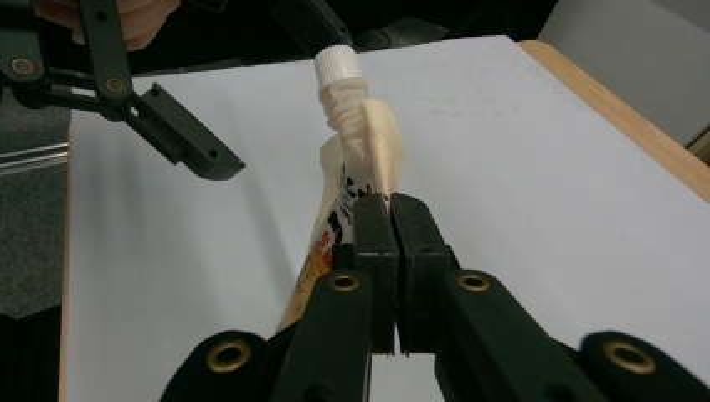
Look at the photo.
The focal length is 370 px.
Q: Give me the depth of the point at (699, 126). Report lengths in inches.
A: 44.8 in, roughly.
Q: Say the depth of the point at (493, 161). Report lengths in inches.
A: The point at (493, 161) sits about 13.1 in away.
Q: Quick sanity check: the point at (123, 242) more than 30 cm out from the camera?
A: No
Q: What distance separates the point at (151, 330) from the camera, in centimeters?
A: Roughly 21.4 cm.
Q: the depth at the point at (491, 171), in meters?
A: Estimated at 0.325 m.
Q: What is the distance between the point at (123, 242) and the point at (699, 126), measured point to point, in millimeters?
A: Estimated: 1553 mm.
